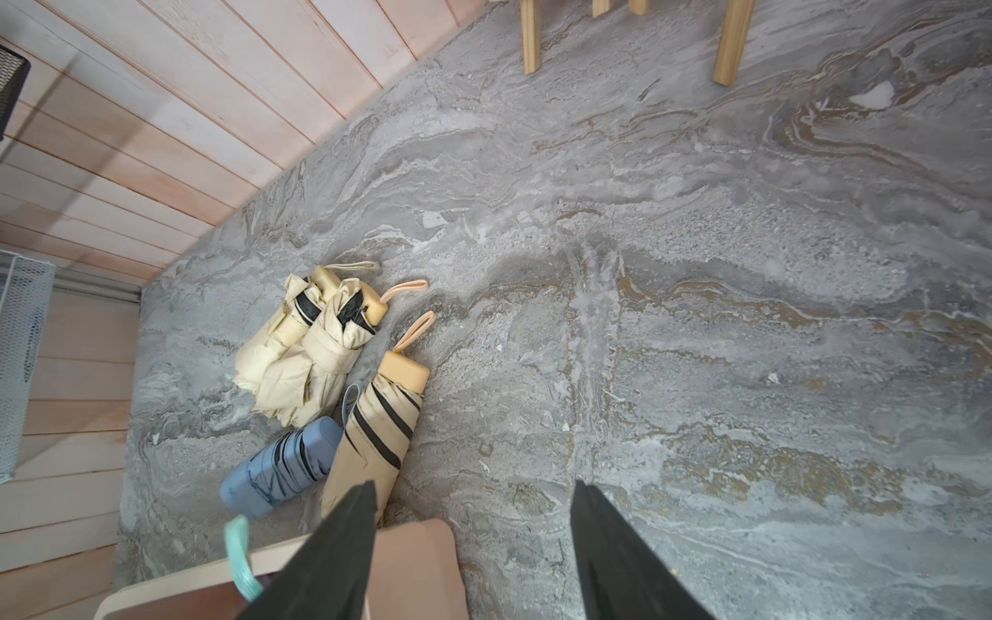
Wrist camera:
tool-frame planar fingertip move to the pale pink storage box at (419,564): 1.7 inches to the left / 7.2 inches down
distance camera to the pale pink storage box at (419,564): 10.0 inches
